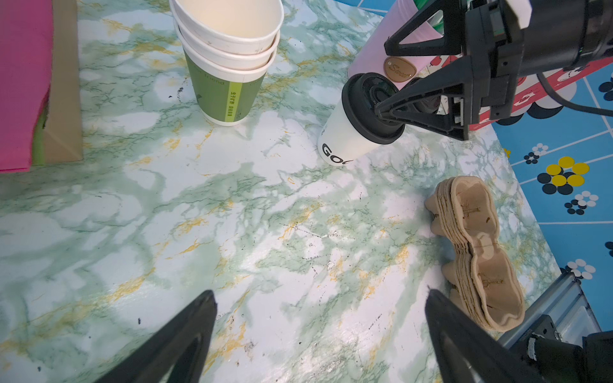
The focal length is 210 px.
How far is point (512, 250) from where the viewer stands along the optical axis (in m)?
0.488

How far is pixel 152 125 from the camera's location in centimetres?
24.9

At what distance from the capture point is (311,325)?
0.256 metres

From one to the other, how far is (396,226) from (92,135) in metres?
0.409

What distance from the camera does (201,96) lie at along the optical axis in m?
0.237

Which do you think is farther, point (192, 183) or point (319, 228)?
point (319, 228)

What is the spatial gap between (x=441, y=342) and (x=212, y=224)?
233 millimetres

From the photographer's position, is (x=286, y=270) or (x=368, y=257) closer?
(x=286, y=270)

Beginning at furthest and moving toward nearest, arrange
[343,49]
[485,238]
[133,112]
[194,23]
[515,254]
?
[515,254]
[343,49]
[485,238]
[133,112]
[194,23]

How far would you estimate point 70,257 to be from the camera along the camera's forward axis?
0.621ft

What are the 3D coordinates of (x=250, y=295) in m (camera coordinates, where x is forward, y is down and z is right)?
(0.239, 0.121, -0.073)

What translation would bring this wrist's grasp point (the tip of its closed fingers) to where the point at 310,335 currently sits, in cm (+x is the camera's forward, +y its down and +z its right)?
(15.7, 12.1, -0.6)

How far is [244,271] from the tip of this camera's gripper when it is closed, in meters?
0.176

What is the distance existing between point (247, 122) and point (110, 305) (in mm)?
231

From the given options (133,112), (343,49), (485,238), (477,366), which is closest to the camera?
(477,366)

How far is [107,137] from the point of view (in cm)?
22.8

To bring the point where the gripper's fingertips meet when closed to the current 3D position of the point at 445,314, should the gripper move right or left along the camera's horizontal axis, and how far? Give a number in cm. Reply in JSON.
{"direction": "right", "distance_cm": 4.9}

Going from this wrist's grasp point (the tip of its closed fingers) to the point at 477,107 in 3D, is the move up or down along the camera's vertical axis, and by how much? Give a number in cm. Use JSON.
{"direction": "up", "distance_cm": 10.1}

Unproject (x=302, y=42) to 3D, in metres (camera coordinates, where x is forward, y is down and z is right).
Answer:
(0.400, -0.241, -0.026)

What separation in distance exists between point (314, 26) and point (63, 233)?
46.7 cm

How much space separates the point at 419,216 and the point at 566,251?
527 mm

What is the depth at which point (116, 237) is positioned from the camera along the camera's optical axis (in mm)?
206

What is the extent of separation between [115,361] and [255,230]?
0.152 m

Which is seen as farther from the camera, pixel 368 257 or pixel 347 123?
pixel 368 257

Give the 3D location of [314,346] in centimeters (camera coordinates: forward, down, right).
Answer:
(25.1, 18.2, -0.2)

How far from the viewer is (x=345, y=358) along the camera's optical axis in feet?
0.856

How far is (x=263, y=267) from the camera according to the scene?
25.4 cm
